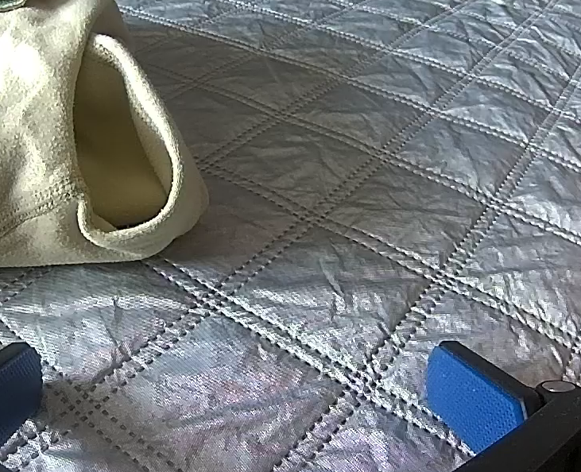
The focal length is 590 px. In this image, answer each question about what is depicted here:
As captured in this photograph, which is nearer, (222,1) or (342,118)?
(342,118)

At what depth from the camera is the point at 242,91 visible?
9.64 inches

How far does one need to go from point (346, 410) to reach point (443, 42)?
229mm

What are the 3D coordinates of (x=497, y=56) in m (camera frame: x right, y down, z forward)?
(0.111, -0.094, 0.292)

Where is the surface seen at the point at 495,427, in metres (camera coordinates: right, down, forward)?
(0.037, 0.034, 0.098)

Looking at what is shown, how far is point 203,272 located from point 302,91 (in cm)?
11.5

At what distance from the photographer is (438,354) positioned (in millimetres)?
130

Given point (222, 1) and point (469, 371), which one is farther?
point (222, 1)

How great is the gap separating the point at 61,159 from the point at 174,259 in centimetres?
4.6

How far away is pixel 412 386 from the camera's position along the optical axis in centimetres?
13.8

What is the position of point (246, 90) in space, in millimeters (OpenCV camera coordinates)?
(-18, -61, 247)

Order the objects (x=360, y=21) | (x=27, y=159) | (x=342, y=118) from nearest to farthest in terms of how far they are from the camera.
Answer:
(x=27, y=159), (x=342, y=118), (x=360, y=21)

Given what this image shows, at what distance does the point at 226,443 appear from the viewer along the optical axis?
12.4 cm

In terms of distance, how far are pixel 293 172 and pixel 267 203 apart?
20 mm

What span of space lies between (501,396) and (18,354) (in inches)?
3.67

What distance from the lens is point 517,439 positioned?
73 mm

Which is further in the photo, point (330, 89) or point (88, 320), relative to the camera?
point (330, 89)

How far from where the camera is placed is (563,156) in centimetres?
22.2

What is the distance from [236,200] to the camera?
7.46 inches

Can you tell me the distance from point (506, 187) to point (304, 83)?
0.10 meters

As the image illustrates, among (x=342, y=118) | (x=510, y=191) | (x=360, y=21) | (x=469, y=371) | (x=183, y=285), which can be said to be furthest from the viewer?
(x=360, y=21)

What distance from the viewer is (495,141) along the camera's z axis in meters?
0.23

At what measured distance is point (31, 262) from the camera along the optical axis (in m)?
0.15
